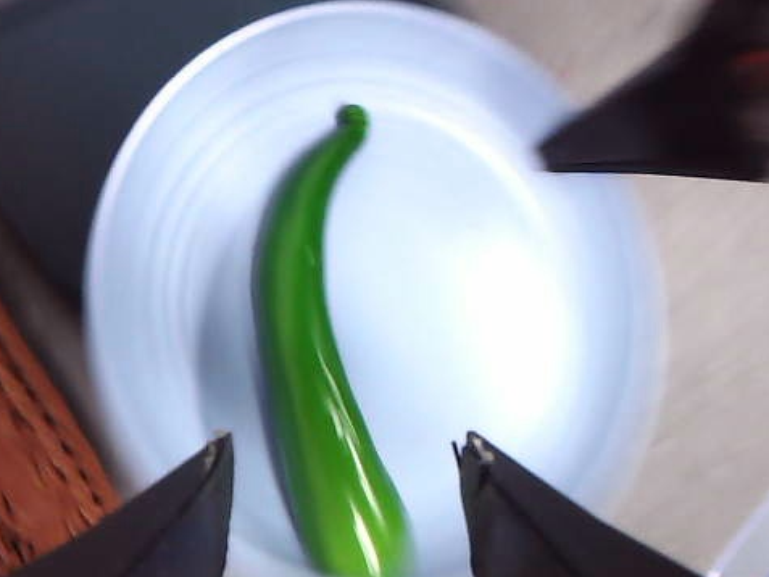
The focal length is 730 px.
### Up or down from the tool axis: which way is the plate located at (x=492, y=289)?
Down.

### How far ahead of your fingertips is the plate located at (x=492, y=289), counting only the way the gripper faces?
Approximately 20.7 centimetres.

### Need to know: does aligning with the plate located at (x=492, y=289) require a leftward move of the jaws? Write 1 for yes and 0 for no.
0

